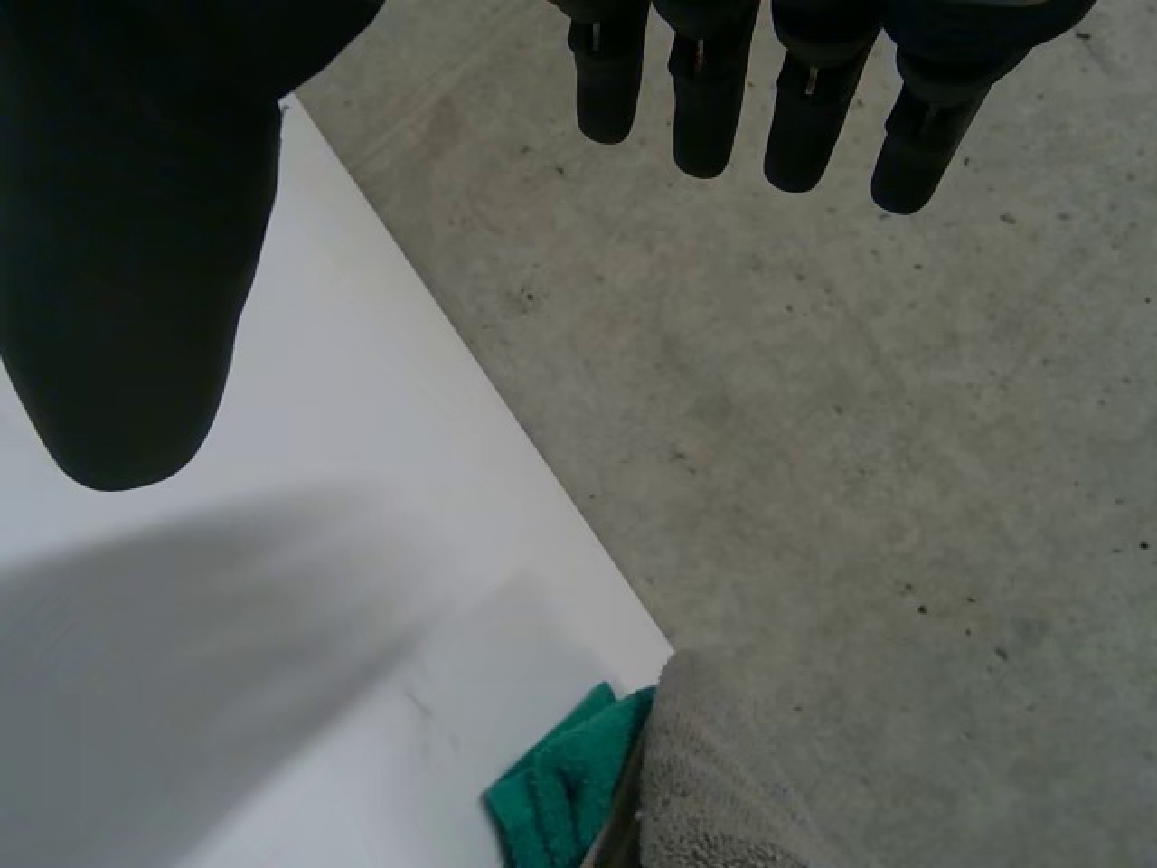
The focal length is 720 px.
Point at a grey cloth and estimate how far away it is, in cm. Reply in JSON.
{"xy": [724, 780], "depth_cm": 26.7}
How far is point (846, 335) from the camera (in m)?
0.616
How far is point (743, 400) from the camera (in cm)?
63.9
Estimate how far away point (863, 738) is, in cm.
64.5
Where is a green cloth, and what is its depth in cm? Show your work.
Pixel: (561, 787)
Edges: (531, 749), (612, 797)
Size in the image = √((612 − 531)² + (797 − 749)²) = 94 px
Physical size ≈ 3.6 cm
Distance = focal length × physical size ÷ size in the image = 720 × 3.6 ÷ 94 = 27.6 cm
